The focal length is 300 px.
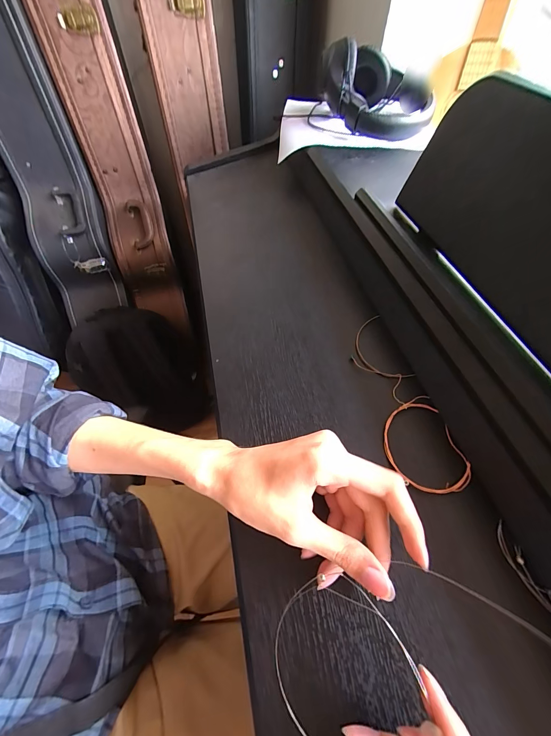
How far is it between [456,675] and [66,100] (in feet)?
3.747

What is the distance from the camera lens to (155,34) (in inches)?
27.67

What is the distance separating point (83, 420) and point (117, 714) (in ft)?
0.924

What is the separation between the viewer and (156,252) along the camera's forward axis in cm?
88.1

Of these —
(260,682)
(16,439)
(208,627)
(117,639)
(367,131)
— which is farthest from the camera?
(367,131)

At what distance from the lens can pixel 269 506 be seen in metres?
0.193

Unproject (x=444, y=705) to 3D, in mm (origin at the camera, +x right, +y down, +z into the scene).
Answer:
(78, 156, 139)

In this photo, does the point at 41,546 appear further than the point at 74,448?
Yes

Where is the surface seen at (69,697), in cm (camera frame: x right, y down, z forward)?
(-17.9, 28.6, 26.1)

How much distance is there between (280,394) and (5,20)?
97.4 cm

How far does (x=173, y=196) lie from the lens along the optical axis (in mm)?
1179

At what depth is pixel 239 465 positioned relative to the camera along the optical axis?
21.6 cm

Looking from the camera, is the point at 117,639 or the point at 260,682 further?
the point at 117,639

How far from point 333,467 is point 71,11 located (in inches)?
40.60

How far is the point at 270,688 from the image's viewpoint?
7.43 inches

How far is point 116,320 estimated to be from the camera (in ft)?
2.764

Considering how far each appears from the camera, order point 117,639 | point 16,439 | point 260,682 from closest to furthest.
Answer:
point 260,682, point 16,439, point 117,639

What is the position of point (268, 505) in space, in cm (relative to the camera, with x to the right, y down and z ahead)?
(-0.5, 8.8, 19.3)

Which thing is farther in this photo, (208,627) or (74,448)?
(208,627)

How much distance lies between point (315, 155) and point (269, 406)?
1.372ft

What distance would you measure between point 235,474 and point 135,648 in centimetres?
26.6

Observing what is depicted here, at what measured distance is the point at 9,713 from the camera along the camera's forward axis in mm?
255

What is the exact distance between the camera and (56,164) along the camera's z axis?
2.500 ft
